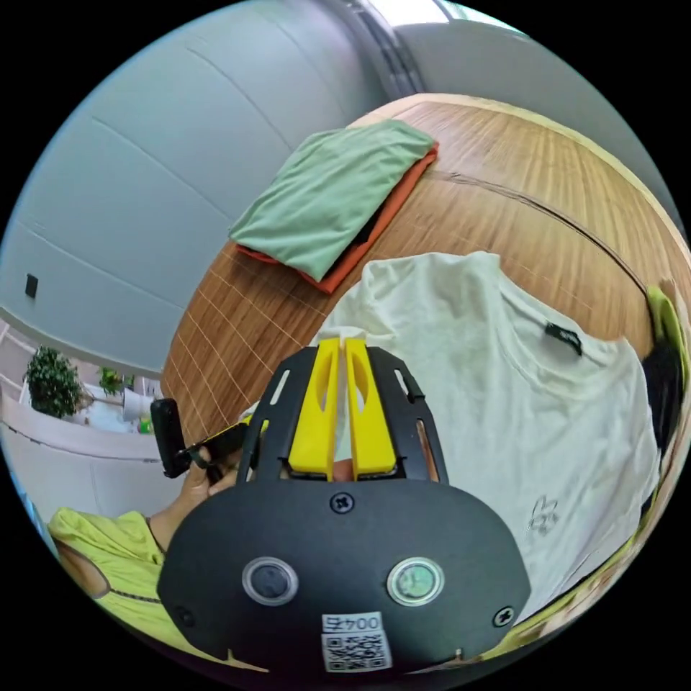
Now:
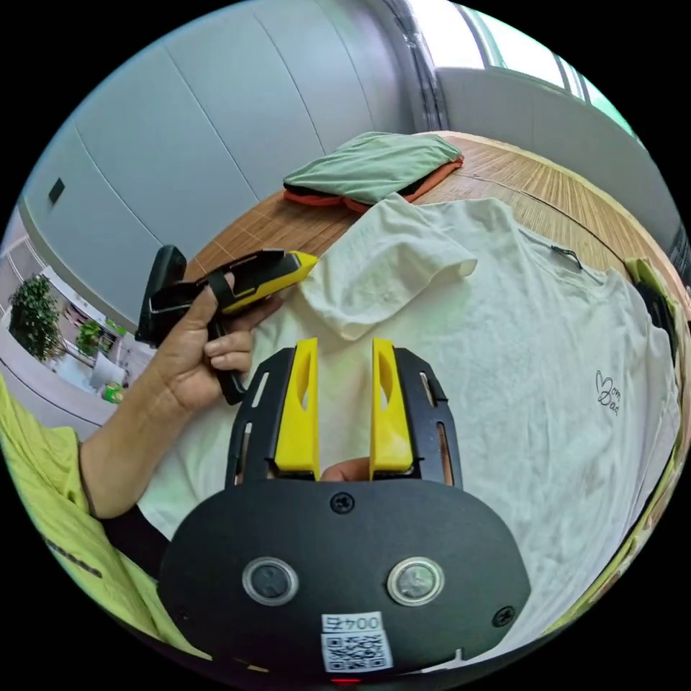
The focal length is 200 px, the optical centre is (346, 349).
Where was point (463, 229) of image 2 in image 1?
[420, 319]
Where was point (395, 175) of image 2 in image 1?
[341, 221]
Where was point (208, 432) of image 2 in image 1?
hidden
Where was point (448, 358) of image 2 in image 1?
hidden
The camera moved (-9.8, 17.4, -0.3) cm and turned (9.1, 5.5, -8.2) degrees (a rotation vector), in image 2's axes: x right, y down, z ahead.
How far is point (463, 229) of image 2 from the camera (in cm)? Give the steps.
Match in image 1: (420, 319)
Lens distortion: too large to triangulate
Depth ≈ 21.7 cm
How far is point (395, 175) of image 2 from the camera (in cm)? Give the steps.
Match in image 1: (341, 221)
Lens distortion: too large to triangulate
Depth ≈ 27.5 cm
